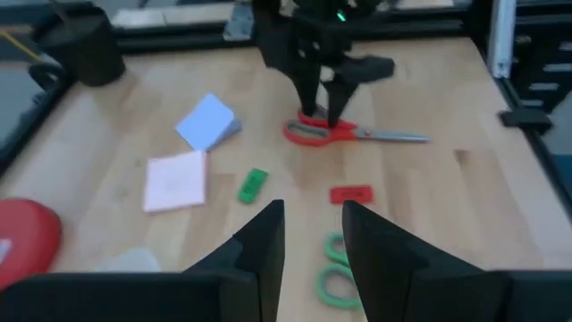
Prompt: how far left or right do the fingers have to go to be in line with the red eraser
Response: Right: 0.072 m.

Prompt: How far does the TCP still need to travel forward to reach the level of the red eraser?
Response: 0.210 m.

